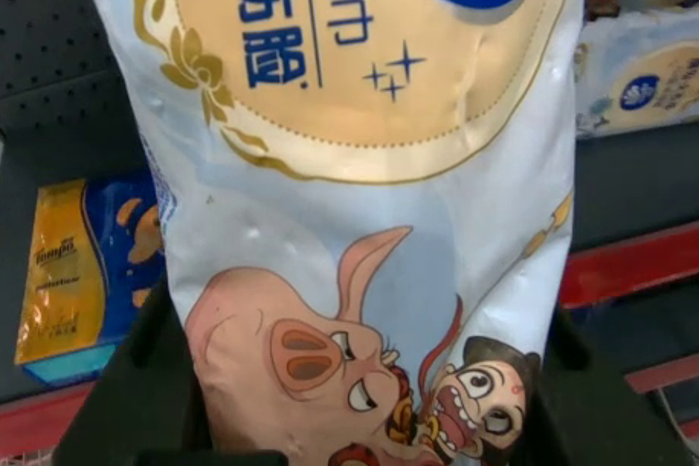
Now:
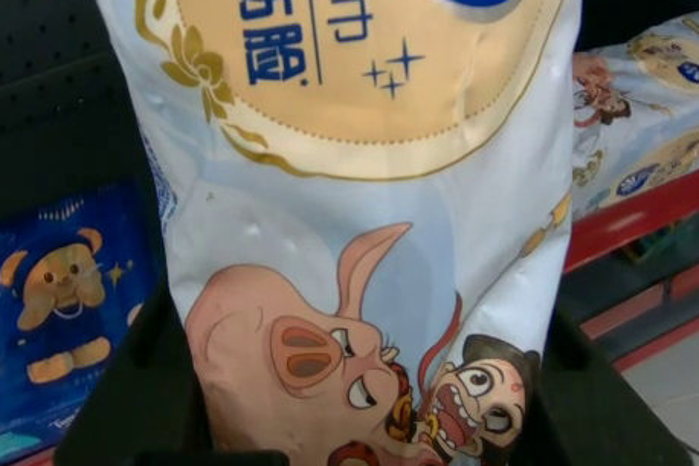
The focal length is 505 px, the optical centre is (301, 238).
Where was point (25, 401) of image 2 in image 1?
[127, 320]
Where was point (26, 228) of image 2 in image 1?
[142, 180]
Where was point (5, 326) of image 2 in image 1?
[117, 257]
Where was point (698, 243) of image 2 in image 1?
out of view
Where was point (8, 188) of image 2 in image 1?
[128, 150]
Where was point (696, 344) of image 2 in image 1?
out of view
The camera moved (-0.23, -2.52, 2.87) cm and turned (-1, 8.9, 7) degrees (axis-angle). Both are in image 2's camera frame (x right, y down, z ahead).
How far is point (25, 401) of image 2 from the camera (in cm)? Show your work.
Same point in image 1: (127, 320)
Lens distortion: small
Without the rotation = (127, 320) rotated by (1, -8.9, -7) degrees = (46, 343)
Parallax in y = 343 − 401 = -58 px
Pixels from centre = 343 − 238 = 105 px
Depth = (focal length × move down − pixels from centre × move ahead) ÷ parallax = (505 × (-2.52) − 105 × 2.87) ÷ (-58) = (-1272.6 − 301.35) ÷ (-58) = -1573.95 ÷ (-58) = 27.1 cm
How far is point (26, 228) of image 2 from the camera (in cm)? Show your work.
Same point in image 1: (142, 180)
Lens distortion: small
Without the rotation = (142, 180) rotated by (1, -8.9, -7) degrees = (43, 193)
Parallax in y = 193 − 228 = -35 px
Pixels from centre = 193 − 238 = -45 px
Depth = (focal length × move down − pixels from centre × move ahead) ÷ parallax = (505 × (-2.52) − (-45) × 2.87) ÷ (-35) = (-1272.6 − (-129.15)) ÷ (-35) = -1143.45 ÷ (-35) = 32.7 cm
